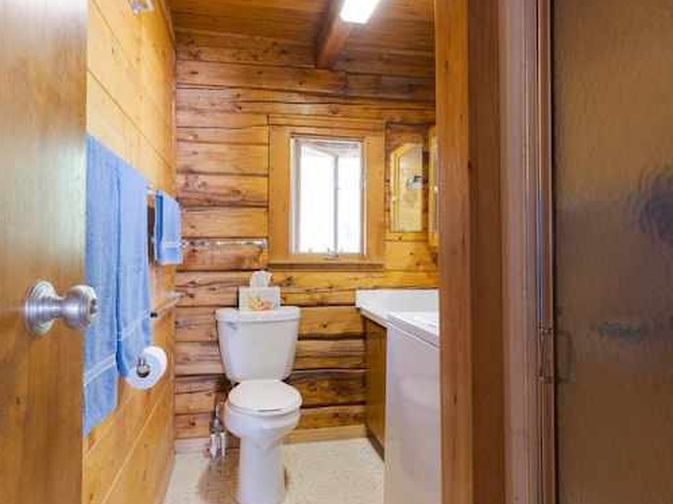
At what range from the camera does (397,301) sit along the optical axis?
8.00 ft

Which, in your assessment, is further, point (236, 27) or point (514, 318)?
point (236, 27)

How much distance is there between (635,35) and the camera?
1.87 ft

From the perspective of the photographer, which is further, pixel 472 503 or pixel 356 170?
pixel 356 170

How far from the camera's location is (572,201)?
69 centimetres

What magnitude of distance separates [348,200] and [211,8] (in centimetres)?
134

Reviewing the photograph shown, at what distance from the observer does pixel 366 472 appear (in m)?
2.03

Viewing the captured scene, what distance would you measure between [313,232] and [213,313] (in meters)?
0.79

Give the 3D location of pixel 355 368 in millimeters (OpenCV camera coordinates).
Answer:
(112, 739, 2396)

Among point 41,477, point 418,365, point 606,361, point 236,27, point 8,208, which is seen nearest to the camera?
point 8,208

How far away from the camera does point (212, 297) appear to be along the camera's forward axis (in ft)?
7.18

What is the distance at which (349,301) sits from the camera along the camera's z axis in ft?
7.82

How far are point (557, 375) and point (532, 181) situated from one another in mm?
369

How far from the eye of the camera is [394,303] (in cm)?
243

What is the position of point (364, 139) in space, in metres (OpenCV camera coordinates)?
(0.18, -0.73, 2.40)

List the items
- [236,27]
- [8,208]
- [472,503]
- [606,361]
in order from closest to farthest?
[8,208]
[606,361]
[472,503]
[236,27]

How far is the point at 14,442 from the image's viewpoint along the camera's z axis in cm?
41

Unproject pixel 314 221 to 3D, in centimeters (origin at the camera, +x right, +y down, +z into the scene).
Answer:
(-15, -20, 241)

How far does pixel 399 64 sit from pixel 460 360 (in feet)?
7.21

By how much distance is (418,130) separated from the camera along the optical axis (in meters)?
2.51

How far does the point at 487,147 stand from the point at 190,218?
6.01 ft

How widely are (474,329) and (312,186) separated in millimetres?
1793

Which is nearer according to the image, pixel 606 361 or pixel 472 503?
pixel 606 361
